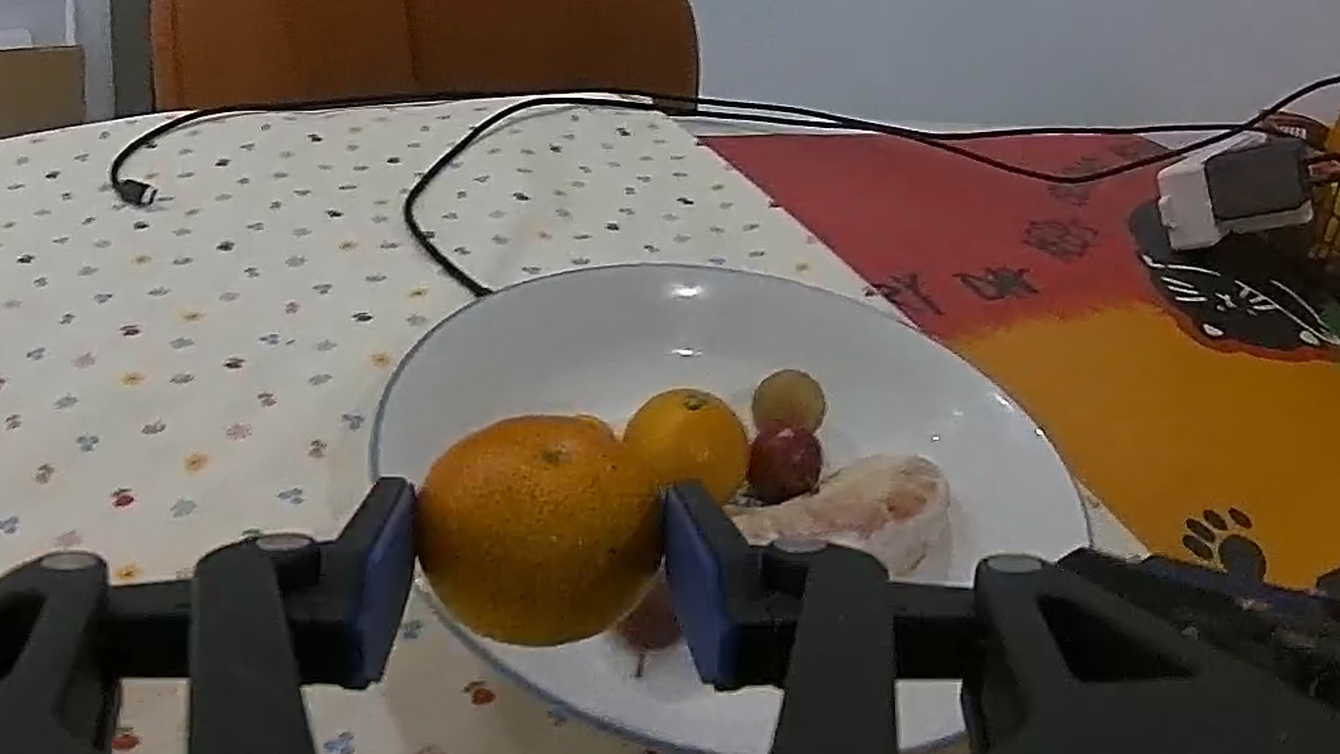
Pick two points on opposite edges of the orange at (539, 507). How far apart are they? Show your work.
True span ≈ 3.5 cm
Opposite edges: (539, 415), (539, 646)
Apparent span = 646 − 415 = 231 px
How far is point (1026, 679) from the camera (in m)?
0.071
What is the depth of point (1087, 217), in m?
0.562
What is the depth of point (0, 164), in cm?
45.7
